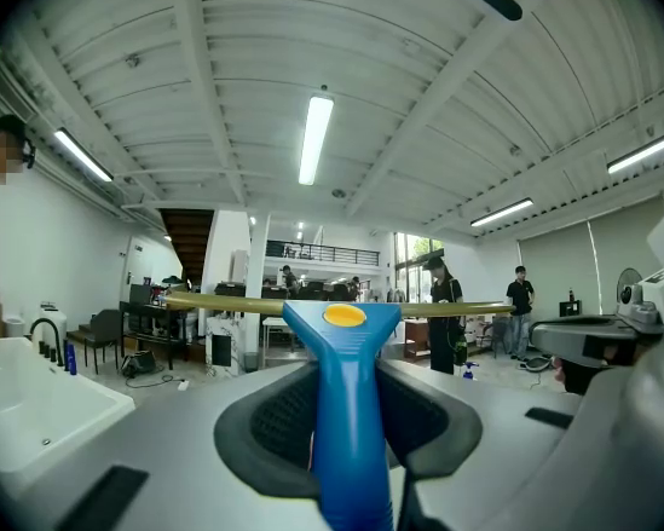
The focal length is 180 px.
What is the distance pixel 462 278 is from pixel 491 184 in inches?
131.92

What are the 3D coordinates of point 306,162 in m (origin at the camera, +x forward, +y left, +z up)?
(1.949, 0.300, 1.172)

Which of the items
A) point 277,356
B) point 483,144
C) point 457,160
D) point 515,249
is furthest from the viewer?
point 515,249

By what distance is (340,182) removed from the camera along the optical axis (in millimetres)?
2863

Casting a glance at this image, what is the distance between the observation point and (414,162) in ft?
7.35

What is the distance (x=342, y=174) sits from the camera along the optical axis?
267.9 cm

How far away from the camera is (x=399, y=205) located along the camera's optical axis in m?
3.41

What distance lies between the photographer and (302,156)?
185.1 cm

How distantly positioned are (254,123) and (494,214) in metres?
3.94

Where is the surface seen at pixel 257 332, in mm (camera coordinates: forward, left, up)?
(2900, 1275, -1113)

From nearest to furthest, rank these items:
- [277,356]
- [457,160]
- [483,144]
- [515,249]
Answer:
[483,144] → [457,160] → [277,356] → [515,249]

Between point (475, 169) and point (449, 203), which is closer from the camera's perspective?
point (475, 169)

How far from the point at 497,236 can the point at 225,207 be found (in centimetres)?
638.1

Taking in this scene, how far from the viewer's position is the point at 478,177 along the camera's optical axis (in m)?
2.21

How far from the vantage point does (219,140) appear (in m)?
1.77

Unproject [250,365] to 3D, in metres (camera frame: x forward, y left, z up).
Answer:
(2.637, 1.330, -1.609)

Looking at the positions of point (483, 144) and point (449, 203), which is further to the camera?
point (449, 203)

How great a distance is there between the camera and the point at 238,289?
3.18 meters

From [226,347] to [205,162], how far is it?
9.124ft

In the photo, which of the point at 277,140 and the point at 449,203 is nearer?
the point at 277,140

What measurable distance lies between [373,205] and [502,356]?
4.17 m

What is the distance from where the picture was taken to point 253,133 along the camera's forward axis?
75.34 inches

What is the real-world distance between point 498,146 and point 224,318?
174.08 inches
